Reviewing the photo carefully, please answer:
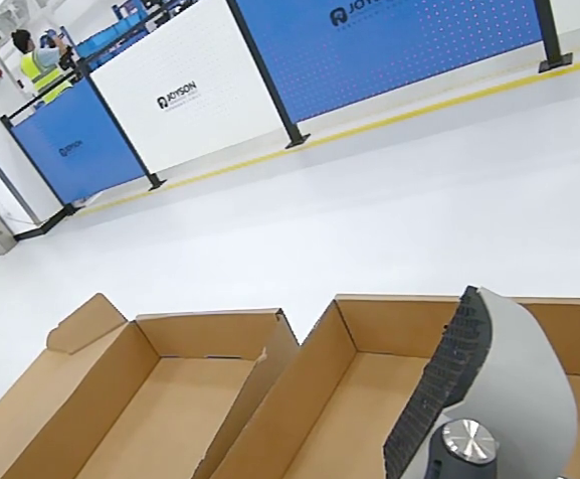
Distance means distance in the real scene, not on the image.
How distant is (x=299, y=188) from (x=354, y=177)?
1.038 feet

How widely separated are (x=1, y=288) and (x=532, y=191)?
3.604 m

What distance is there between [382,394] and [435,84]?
2812 mm

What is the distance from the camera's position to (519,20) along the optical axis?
2.605m

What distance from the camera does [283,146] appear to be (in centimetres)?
329.6

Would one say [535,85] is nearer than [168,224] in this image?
Yes

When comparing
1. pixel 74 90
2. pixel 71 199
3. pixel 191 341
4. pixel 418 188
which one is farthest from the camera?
pixel 71 199

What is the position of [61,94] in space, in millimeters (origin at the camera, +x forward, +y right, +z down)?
(3614, -1813, -1117)

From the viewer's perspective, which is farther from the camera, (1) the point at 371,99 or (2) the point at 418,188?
(1) the point at 371,99

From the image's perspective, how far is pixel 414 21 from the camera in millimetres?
2742

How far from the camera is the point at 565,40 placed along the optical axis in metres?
2.580

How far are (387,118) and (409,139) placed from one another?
385 millimetres

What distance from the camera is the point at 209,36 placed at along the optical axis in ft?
10.154

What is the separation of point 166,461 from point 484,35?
2778 mm

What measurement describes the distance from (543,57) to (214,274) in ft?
6.461

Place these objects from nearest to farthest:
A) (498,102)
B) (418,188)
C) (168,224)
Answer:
(418,188) → (498,102) → (168,224)

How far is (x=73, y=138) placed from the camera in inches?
151.62

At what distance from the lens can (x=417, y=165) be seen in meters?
2.278

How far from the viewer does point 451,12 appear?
267.0 centimetres

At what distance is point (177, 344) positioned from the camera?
550mm

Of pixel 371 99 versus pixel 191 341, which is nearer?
pixel 191 341

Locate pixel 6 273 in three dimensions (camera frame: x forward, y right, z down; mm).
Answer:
(3769, -2456, 296)

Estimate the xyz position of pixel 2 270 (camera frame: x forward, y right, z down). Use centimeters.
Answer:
(387.6, -256.3, 27.8)
